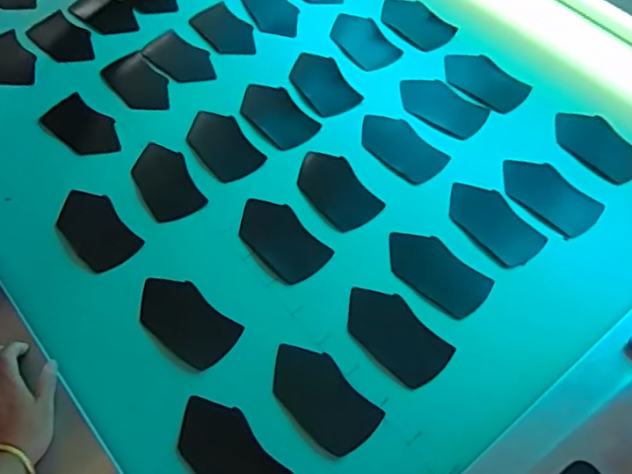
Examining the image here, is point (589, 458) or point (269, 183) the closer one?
point (589, 458)

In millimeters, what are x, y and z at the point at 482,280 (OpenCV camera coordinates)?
(209, 55, 773)

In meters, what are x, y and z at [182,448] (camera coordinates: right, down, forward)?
(-0.147, 0.232, 0.642)

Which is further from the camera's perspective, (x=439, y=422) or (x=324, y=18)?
(x=324, y=18)

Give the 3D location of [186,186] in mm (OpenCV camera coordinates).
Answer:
(-182, -70, 828)

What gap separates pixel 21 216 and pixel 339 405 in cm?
49.4

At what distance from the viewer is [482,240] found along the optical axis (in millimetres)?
808

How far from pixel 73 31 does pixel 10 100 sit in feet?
0.602

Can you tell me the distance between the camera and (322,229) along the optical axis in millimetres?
800

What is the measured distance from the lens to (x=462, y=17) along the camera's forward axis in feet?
3.412

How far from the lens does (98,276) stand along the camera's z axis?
75.1 cm

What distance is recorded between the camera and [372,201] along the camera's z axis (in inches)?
32.31

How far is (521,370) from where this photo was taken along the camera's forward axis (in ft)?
2.282

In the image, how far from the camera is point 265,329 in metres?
0.723

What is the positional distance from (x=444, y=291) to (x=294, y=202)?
230 mm

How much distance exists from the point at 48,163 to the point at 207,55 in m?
0.310

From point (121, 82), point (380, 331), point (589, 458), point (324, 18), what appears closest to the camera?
point (589, 458)

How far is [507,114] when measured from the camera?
92.8cm

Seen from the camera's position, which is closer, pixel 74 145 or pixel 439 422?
pixel 439 422

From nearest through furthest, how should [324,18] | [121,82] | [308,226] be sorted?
1. [308,226]
2. [121,82]
3. [324,18]

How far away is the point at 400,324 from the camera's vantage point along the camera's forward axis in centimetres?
72.8

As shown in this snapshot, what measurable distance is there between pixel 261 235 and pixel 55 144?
0.345 metres

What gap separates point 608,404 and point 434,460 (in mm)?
189
